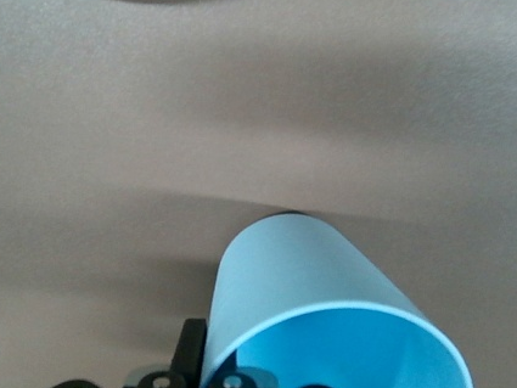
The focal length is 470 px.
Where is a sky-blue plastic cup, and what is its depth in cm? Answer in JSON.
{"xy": [322, 330], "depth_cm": 20.6}
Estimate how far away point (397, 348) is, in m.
0.164
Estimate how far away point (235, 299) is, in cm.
14.3
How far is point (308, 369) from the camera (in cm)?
19.6
